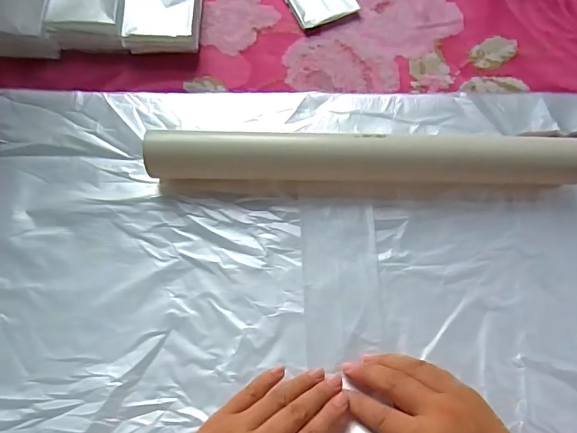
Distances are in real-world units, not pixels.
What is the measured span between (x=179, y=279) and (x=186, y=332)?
0.04 metres

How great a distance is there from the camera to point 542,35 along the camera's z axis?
17.32 inches

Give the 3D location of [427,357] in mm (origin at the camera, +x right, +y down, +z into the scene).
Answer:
(108, 110, 334)

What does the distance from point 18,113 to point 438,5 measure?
410mm

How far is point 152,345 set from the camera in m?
0.35

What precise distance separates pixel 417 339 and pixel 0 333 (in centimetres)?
32.0

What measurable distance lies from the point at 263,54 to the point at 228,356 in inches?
11.26

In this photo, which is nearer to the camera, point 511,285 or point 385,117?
point 511,285

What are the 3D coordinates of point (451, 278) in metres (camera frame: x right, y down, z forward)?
(0.135, 0.051, 0.358)

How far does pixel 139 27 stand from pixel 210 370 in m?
0.31

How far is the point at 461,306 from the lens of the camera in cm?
34.9

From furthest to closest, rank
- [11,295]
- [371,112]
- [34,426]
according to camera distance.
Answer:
[371,112], [11,295], [34,426]

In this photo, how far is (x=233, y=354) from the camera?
34.5cm

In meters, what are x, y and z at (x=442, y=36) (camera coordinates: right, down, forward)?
(0.156, -0.180, 0.451)

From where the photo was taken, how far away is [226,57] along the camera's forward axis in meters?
0.45

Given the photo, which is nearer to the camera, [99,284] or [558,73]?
[99,284]

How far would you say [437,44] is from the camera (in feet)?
1.47

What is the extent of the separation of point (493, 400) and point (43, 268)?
0.37 meters

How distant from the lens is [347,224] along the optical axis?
14.76 inches

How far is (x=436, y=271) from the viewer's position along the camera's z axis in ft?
1.18

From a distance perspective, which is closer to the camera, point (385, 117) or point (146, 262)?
point (146, 262)

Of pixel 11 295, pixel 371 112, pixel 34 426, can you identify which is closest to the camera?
pixel 34 426

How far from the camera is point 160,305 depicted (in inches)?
14.22
